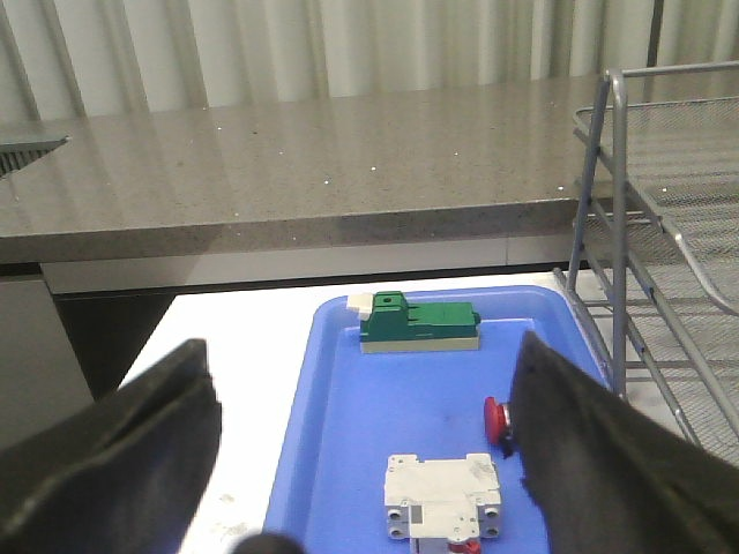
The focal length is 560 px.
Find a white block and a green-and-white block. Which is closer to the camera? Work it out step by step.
White block: at (443, 494), depth ≈ 37.9 cm
Green-and-white block: at (419, 326), depth ≈ 56.0 cm
Comparison: 37.9 < 56.0
Closer to the camera: white block
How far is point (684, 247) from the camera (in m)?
0.353
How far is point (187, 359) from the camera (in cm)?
9.5
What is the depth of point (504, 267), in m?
0.703
